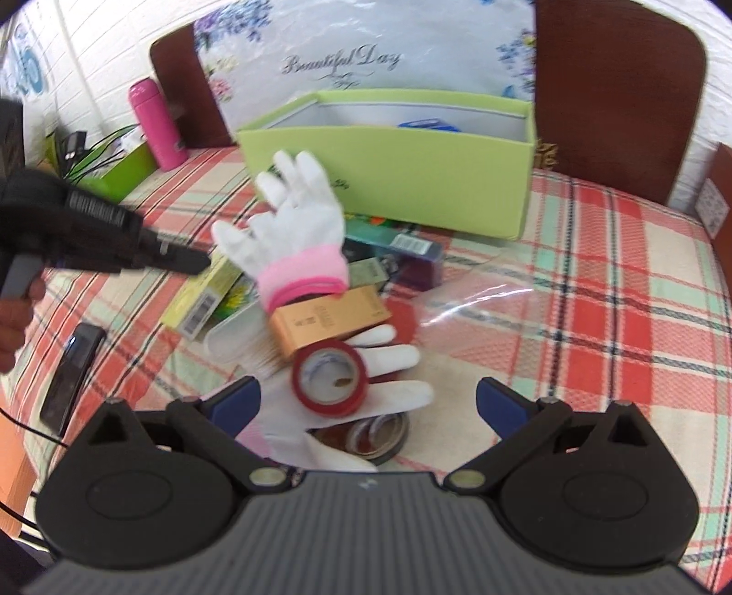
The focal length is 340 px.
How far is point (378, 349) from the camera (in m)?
0.232
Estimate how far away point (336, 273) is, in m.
0.237
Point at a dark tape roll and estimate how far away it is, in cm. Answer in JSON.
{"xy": [379, 435], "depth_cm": 20.4}
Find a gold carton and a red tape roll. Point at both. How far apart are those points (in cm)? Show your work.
Gold carton: at (325, 320), depth ≈ 22.4 cm
Red tape roll: at (329, 380), depth ≈ 21.5 cm
Offset in the image plane ≈ 3.8 cm
Depth offset = 22.4 - 21.5 = 0.9 cm
Straight-line distance = √(offset in the image plane² + depth offset²) = √(3.8² + 0.9²) = 3.9 cm
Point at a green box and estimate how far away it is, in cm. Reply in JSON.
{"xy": [389, 183], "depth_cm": 27.8}
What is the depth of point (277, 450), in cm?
19.9
